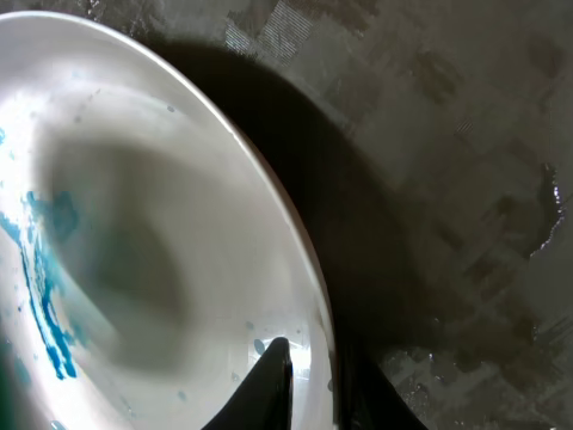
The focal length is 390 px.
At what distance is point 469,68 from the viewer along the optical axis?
81mm

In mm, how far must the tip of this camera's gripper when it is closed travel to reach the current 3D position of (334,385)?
9

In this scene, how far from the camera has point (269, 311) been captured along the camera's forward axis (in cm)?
11.1

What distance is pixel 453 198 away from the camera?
88 millimetres

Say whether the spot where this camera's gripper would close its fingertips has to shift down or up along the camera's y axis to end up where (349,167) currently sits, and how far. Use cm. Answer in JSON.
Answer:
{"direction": "up", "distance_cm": 4.6}

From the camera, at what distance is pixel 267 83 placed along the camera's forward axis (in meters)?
0.103

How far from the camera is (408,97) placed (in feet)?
0.289

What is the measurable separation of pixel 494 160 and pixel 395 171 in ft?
0.073

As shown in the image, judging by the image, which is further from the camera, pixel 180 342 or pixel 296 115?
pixel 180 342

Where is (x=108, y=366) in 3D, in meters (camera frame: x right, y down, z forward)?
(-0.066, 0.056, 0.149)

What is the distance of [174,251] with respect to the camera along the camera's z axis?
12.3 cm

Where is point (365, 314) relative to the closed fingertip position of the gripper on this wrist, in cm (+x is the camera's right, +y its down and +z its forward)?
(1.4, -0.7, 0.9)

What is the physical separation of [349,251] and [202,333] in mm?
56

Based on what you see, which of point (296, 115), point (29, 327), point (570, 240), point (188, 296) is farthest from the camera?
point (29, 327)

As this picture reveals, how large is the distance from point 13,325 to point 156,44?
137 millimetres

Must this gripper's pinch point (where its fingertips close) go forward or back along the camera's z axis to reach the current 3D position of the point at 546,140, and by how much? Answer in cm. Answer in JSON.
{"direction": "back", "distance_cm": 1.7}

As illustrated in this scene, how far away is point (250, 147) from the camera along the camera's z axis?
102mm

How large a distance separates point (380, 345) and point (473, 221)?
42mm

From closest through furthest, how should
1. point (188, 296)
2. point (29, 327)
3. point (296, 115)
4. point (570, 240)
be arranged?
point (570, 240)
point (296, 115)
point (188, 296)
point (29, 327)

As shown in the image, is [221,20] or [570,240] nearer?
[570,240]

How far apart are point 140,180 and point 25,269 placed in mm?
77

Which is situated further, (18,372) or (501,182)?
(18,372)

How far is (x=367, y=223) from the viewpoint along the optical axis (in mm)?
98

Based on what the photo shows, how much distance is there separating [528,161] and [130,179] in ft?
0.362

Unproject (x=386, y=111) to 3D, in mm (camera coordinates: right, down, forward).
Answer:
(24, -25, 91)

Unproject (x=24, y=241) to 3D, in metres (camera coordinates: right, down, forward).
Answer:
(-0.102, 0.010, 0.158)

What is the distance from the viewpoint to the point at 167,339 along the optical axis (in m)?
0.132
